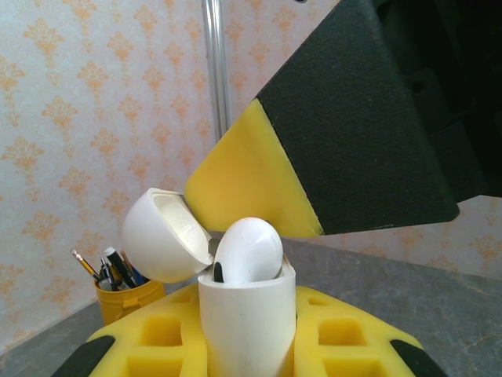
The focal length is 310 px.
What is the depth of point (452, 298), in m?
0.508
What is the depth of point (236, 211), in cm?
8.2
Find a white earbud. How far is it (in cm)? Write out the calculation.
Location: (248, 257)
Edges: (216, 250), (282, 250)
Size in pixels = 282 - 216 = 66 px
Actual size ≈ 1.5 cm
Distance from the camera = focal length · actual size / size in pixels = 310 · 1.5 / 66 = 7.0 cm
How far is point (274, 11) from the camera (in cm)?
72.3
